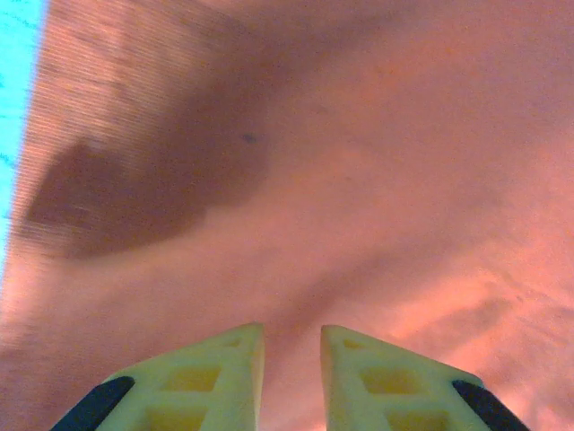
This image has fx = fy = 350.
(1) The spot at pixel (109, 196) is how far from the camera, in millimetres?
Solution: 112 mm or so.
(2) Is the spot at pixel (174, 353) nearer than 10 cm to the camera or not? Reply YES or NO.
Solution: YES
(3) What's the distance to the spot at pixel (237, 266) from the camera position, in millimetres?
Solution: I'd estimate 134 mm.
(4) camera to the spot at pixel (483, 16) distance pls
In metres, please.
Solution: I'd estimate 0.130 m.
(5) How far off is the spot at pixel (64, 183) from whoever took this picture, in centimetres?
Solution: The depth is 10.7 cm.
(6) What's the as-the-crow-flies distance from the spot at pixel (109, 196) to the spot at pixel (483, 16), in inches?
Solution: Just about 5.9 in.
